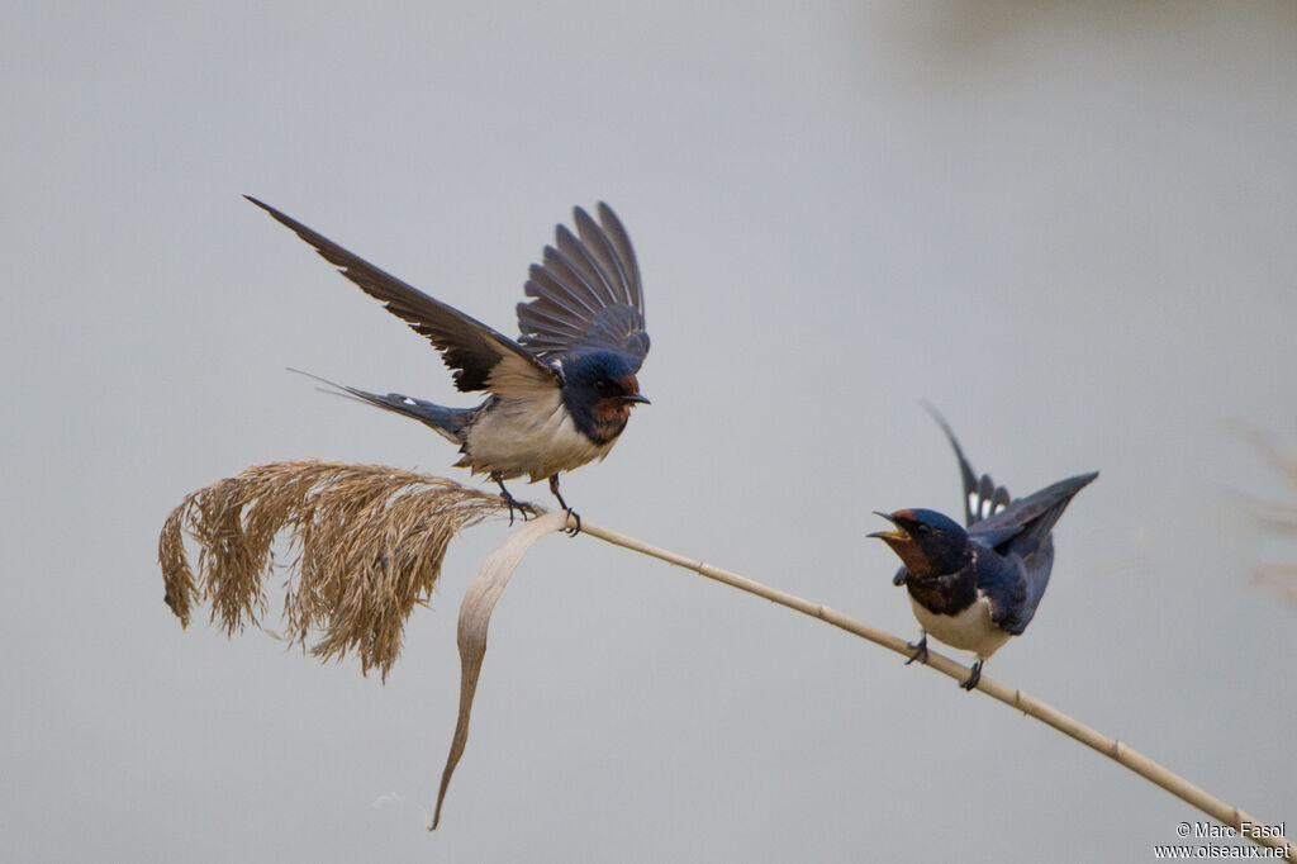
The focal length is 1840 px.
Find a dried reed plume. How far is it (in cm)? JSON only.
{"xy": [324, 551], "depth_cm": 66.5}
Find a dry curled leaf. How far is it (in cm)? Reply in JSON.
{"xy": [480, 623], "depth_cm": 61.5}
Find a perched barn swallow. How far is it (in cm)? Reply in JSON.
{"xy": [533, 371], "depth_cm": 77.4}
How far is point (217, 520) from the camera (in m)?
0.68
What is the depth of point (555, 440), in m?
0.78
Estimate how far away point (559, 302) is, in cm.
91.1
